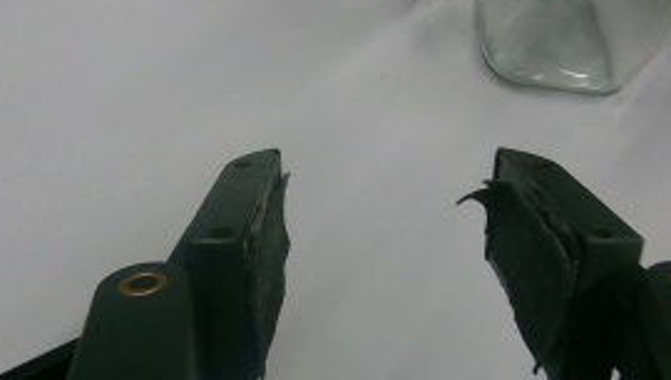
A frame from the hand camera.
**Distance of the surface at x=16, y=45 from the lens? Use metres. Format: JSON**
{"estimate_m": 0.222}

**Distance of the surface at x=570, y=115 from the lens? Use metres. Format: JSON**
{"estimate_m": 0.248}

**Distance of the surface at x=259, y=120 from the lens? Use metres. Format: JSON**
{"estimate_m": 0.221}

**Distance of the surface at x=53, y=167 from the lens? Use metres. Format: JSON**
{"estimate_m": 0.198}

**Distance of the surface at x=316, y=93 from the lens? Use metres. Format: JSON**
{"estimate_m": 0.233}

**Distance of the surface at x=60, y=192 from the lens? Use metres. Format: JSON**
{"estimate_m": 0.194}

